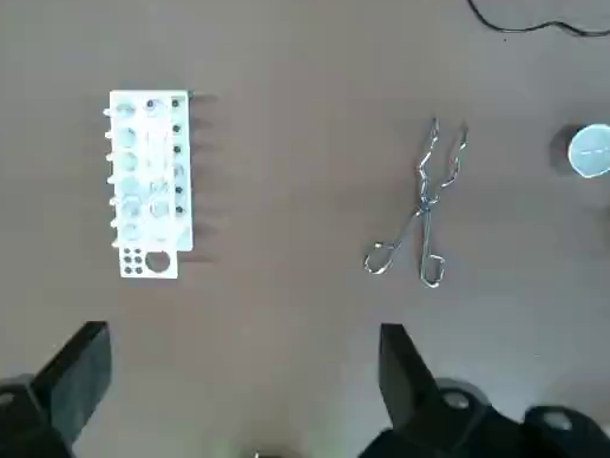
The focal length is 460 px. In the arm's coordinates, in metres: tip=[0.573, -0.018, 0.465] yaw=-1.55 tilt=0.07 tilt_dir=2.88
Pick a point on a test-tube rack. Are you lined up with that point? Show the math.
Test-tube rack: pixel (150, 185)
Going straight down, the gripper lands at: (278, 152)
Gap right in the picture ≈ -0.147 m
Gap up in the picture ≈ -0.027 m
Picture right, in the arm's axes = (cos(yaw), sin(yaw)) = (cos(-1.55), sin(-1.55)) = (0.021, -1.000)
Picture up, in the arm's axes = (-sin(yaw), cos(yaw)) = (1.000, 0.021)
Move = gap right × picture right + gap up × picture up = -0.147 × (0.021, -1.000) + (-0.027) × (1.000, 0.021) = (-0.030, 0.146) m
Goal = tip + move = (0.573, -0.018) + (-0.030, 0.146) = (0.543, 0.128) m
Distance to move = √((-0.030)² + 0.146²) = 0.149 m
Lined up (within 0.02 m)? 0.149 ≥ 0.02, so no
